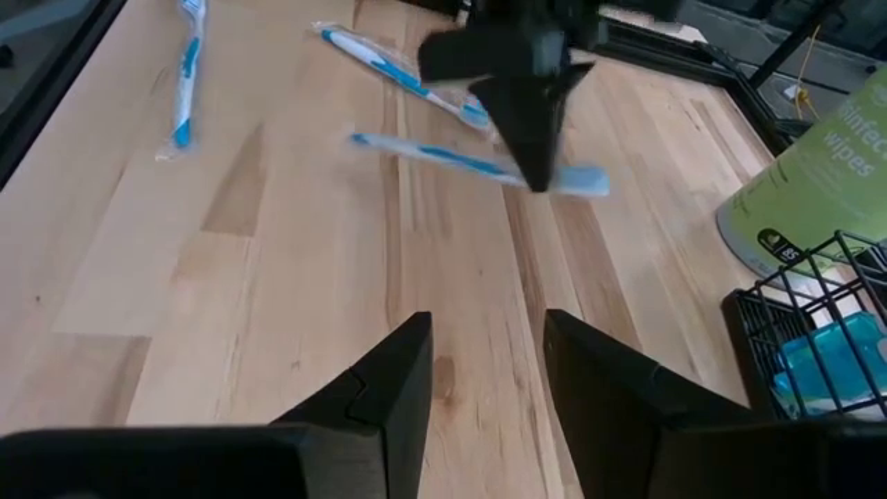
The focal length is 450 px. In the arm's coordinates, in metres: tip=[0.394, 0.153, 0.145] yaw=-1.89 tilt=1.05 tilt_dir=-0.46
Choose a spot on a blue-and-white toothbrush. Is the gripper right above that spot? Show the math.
Blue-and-white toothbrush: pixel (355, 46)
Where the gripper would land: (400, 472)
Error right in the image ~ -0.075 m
Error up in the image ~ 0.361 m
Image right, in the arm's axes = (cos(yaw), sin(yaw)) = (cos(-1.89), sin(-1.89)) = (-0.314, -0.949)
Image up, in the arm's axes = (-sin(yaw), cos(yaw)) = (0.949, -0.314)
Move = error right * image right + error up * image up = -0.075 * (-0.314, -0.949) + 0.361 * (0.949, -0.314) = (0.366, -0.042) m
Target = tip + move = (0.394, 0.153) + (0.366, -0.042) = (0.760, 0.111) m
Distance to move = sqrt(0.366**2 + (-0.042)**2) = 0.368 m
Lined up (within 0.02 m)? 0.368 >= 0.02, so no
